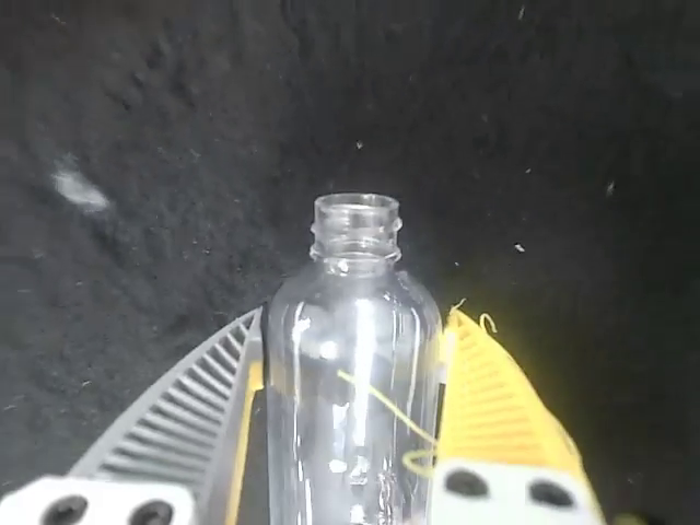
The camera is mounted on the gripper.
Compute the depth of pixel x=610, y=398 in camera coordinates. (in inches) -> 6.4 in
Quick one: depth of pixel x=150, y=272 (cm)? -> 15.1 cm
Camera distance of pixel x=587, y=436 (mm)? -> 166 mm
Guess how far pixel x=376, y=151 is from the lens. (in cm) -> 13.8 cm
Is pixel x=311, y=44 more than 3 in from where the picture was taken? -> yes
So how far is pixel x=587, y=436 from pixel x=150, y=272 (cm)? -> 15.1 cm
